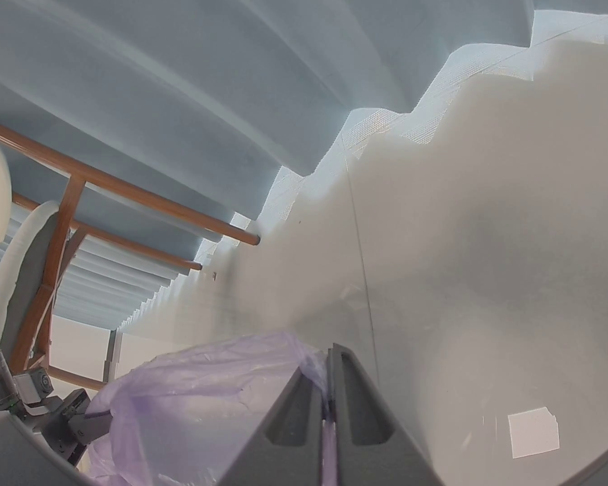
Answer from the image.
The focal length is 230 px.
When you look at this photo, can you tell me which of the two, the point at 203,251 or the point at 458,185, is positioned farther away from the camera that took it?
the point at 203,251
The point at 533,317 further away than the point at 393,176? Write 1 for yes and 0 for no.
0
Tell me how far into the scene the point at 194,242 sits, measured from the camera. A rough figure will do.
approximately 74 cm
